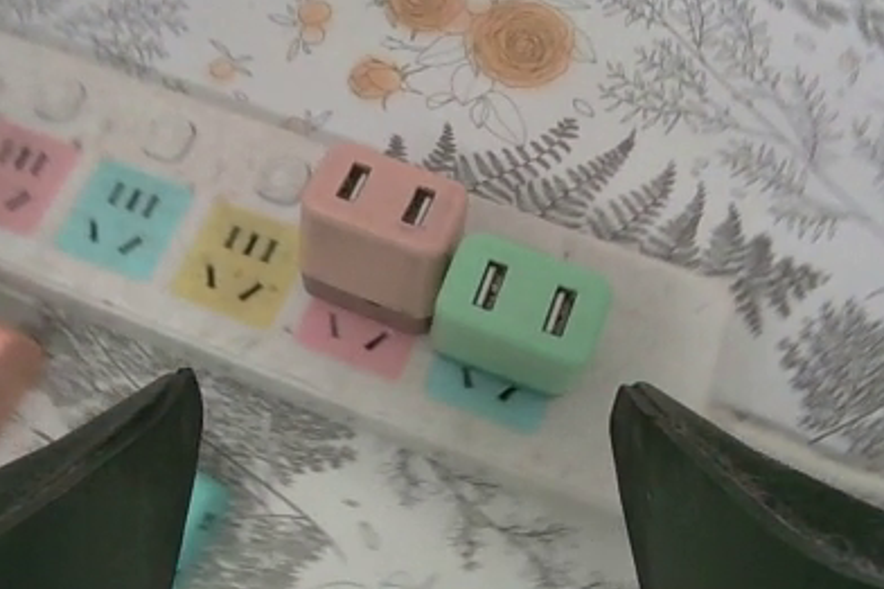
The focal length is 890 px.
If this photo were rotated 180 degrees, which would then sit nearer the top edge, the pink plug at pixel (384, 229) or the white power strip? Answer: the white power strip
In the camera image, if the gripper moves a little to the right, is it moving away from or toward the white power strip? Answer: toward
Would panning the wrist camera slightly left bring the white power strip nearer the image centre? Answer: no
